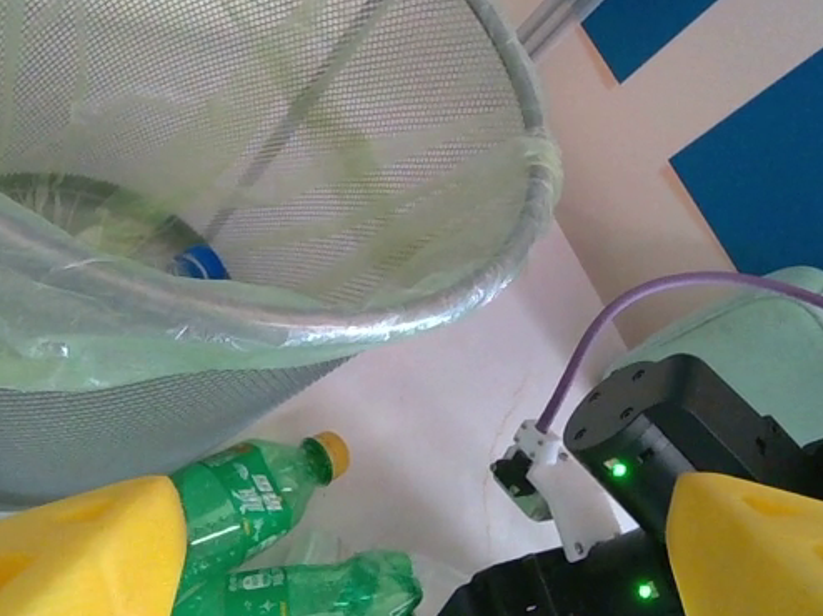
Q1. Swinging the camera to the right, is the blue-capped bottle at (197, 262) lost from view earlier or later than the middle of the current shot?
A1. earlier

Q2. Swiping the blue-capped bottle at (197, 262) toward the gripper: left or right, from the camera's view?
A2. right

